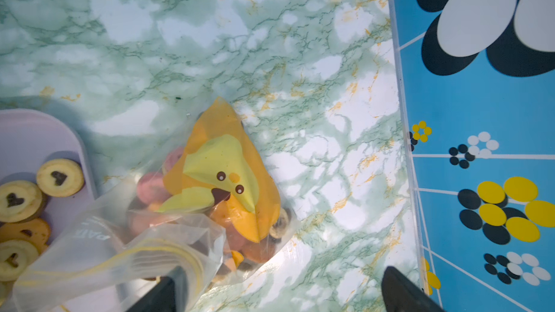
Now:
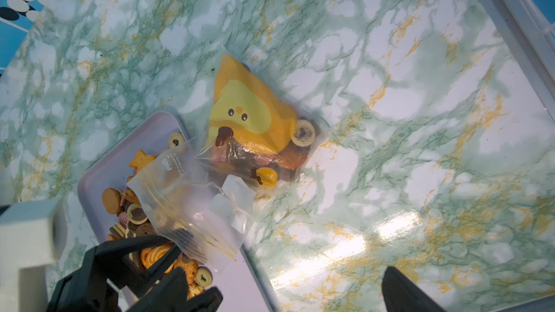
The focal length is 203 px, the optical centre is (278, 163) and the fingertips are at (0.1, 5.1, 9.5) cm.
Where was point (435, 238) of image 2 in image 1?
out of view
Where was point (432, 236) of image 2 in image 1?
out of view
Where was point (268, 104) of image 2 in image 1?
[259, 181]
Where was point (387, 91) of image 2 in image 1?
[347, 204]
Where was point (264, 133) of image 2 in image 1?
[255, 215]
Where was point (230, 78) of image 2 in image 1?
[227, 132]
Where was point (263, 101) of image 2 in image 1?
[254, 175]
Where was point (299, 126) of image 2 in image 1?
[279, 214]
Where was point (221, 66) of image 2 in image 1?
[212, 109]
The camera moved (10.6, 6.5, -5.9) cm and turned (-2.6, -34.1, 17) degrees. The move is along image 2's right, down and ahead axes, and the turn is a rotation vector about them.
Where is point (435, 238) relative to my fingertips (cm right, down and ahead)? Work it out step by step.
Same point in image 1: out of view, so can't triangulate
Depth ≈ 22.8 cm
Right of the camera ≈ 17.6 cm
Down from the camera ≈ 7.9 cm
Offset = (right, down, depth) - fingertips = (17.6, 7.9, 22.8) - (0.1, 5.1, 9.5) = (17.5, 2.8, 13.3) cm
Would closing now pinch that exact spot? no
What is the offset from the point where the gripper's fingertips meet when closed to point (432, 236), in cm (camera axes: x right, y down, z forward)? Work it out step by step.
Same point in image 1: out of view, so can't triangulate
Depth ≈ 22.8 cm
Right of the camera ≈ 17.3 cm
Down from the camera ≈ 7.7 cm
Offset = (right, down, depth) - fingertips = (17.3, 7.7, 22.8) - (0.1, 5.1, 9.5) = (17.2, 2.6, 13.3) cm
Would closing now pinch that exact spot? no
